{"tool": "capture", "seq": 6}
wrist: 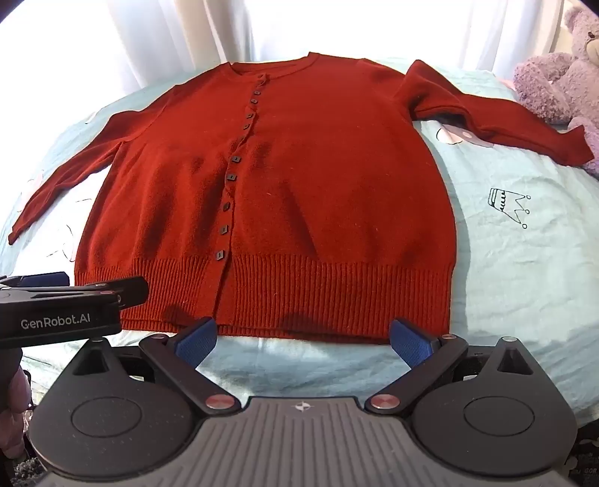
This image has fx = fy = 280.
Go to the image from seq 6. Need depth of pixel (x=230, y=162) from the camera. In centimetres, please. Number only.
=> 29.9
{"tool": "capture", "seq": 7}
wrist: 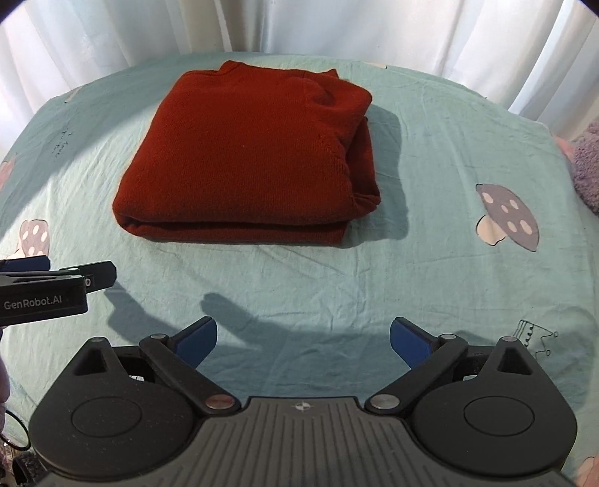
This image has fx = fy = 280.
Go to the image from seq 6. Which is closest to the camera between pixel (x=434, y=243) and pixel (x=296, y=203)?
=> pixel (x=434, y=243)
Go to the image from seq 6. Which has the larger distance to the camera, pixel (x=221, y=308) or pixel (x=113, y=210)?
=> pixel (x=113, y=210)
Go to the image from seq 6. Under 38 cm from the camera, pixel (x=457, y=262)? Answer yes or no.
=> Yes.
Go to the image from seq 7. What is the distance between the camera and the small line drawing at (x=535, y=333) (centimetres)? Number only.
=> 19.7
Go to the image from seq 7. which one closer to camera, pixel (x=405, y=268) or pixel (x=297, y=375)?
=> pixel (x=297, y=375)
